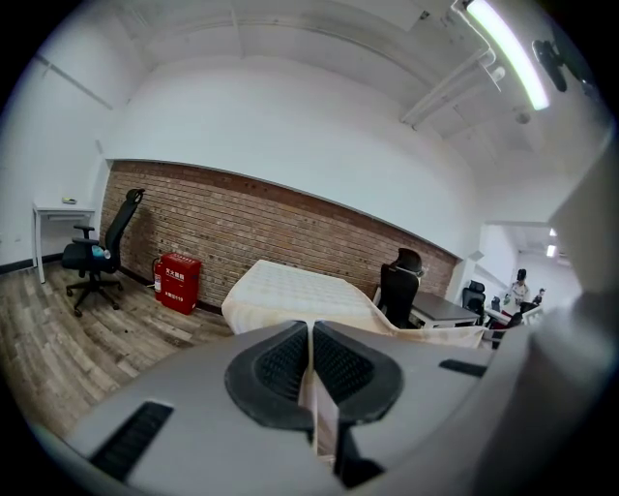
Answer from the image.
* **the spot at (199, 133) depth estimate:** 40in
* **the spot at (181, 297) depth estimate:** 46in
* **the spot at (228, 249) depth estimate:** 54in
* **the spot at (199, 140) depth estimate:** 41in
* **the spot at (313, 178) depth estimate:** 49in
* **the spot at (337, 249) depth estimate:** 59in
